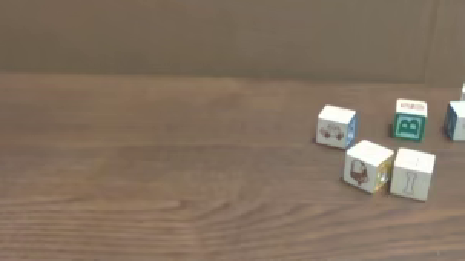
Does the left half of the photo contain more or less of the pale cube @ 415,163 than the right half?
less
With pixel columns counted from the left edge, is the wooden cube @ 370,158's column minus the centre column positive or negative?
positive
